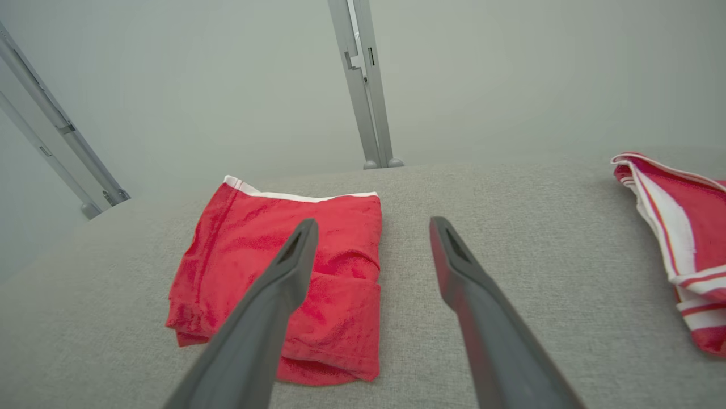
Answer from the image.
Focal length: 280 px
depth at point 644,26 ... 47.3 centimetres.
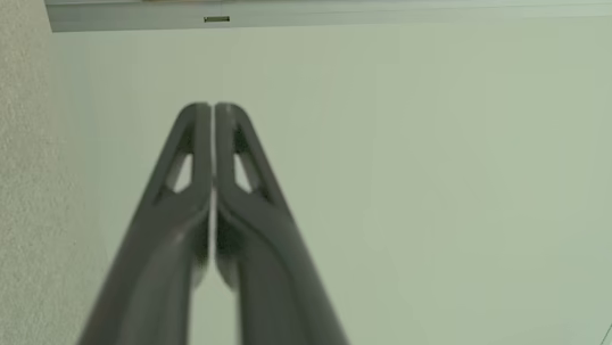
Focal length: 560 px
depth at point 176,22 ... 72.6 centimetres.
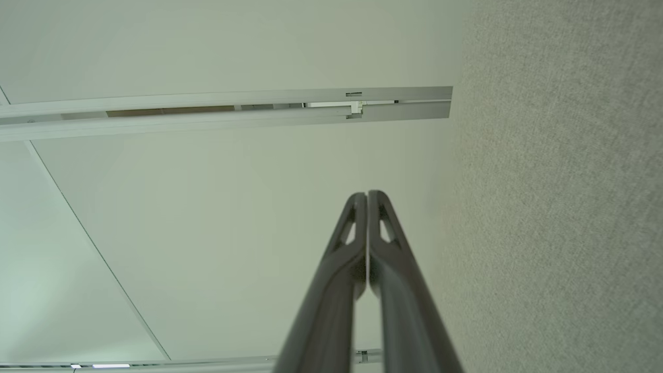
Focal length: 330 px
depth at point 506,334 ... 26.0 centimetres.
